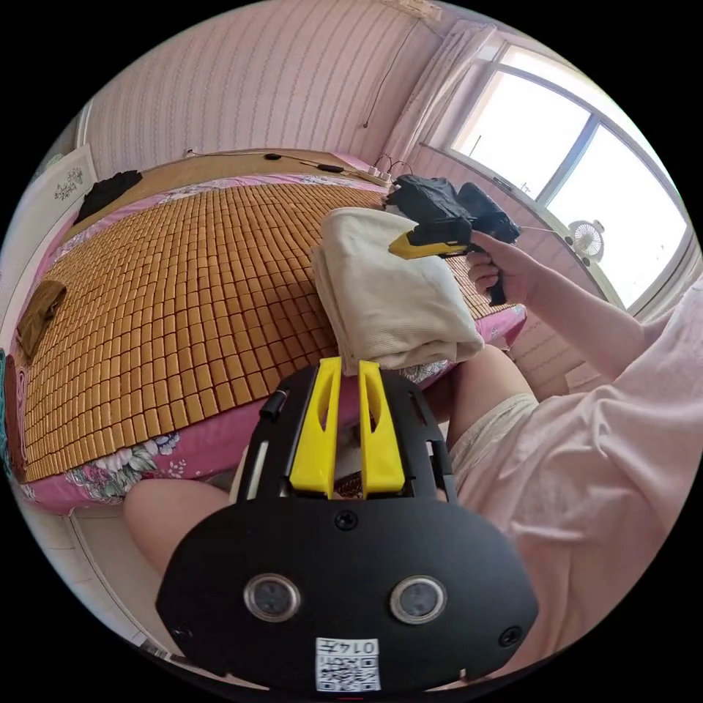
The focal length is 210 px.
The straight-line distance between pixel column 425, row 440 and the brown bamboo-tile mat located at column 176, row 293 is 0.472 m.
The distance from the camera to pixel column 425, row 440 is 0.074 m.
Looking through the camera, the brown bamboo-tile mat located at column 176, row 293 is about 0.303 m away.
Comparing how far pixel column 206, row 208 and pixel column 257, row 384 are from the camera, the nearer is pixel column 257, row 384.
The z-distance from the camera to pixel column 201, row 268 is 0.351 m.
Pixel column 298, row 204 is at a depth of 0.586 m.
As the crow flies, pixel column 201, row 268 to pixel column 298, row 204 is 0.435 m.
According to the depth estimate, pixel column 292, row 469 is 0.063 m from the camera.
